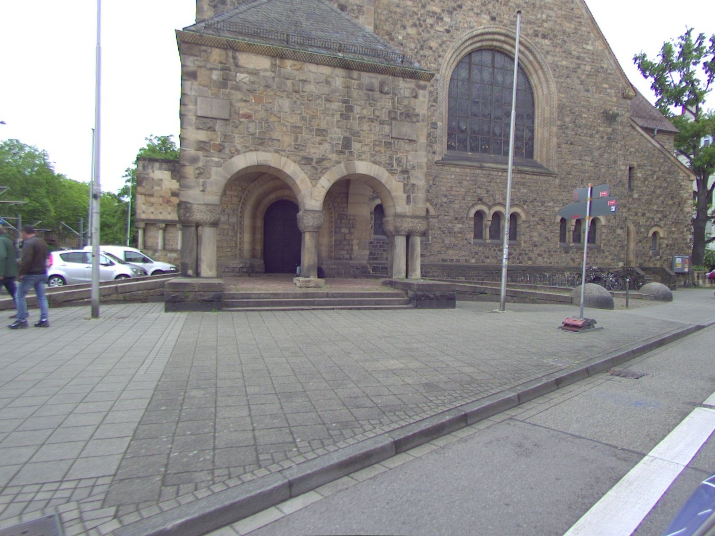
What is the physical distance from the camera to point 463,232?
21802 millimetres

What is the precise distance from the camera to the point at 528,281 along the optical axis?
22.9 meters

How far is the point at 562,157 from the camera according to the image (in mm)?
23544

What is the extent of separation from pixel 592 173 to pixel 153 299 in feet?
74.9

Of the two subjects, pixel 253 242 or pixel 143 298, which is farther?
pixel 253 242

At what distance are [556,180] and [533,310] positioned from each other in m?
14.0

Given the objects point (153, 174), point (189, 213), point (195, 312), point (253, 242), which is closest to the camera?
point (195, 312)

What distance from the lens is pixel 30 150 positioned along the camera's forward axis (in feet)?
259

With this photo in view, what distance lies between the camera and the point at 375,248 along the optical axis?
20442 millimetres

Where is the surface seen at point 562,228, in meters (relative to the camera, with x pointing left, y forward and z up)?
(-11.16, 24.11, 2.07)

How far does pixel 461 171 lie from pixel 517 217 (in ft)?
13.5

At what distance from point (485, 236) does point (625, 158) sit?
32.4 feet

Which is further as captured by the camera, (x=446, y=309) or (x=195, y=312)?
(x=446, y=309)

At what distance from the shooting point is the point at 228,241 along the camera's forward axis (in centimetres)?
1690

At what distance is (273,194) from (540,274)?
14241 mm

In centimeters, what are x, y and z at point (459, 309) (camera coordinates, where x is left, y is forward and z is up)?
(-265, 1152, -103)

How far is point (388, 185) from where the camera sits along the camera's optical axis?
513 inches

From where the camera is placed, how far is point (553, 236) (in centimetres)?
2335

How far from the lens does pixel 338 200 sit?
18165 mm

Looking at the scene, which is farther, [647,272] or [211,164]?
[647,272]

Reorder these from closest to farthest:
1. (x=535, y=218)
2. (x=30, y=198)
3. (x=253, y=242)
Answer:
(x=253, y=242)
(x=535, y=218)
(x=30, y=198)

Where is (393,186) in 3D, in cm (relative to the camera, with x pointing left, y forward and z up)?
(-108, 1308, 230)

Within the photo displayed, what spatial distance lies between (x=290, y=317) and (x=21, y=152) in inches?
3583
